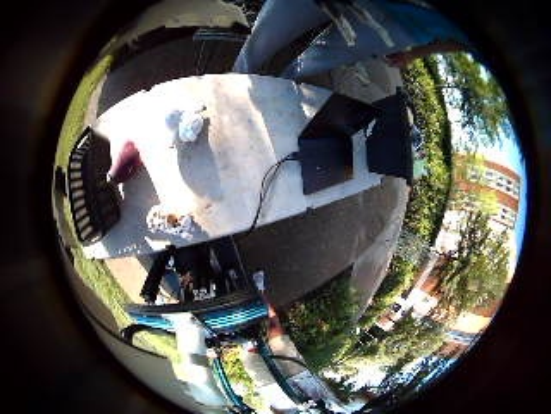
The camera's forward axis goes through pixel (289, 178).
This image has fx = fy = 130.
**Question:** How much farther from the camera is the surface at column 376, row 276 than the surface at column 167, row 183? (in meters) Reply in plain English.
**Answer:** The depth offset of the surface at column 376, row 276 relative to the surface at column 167, row 183 is 2.43 metres.

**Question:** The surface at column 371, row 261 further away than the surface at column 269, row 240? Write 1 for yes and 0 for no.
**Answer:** 1

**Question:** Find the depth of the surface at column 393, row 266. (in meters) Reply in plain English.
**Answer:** From the viewpoint of this photo, the surface at column 393, row 266 is 3.07 metres away.

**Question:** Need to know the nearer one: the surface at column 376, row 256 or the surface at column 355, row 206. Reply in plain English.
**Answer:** Comparing the surface at column 376, row 256 with the surface at column 355, row 206, the nearer to the camera is the surface at column 355, row 206.

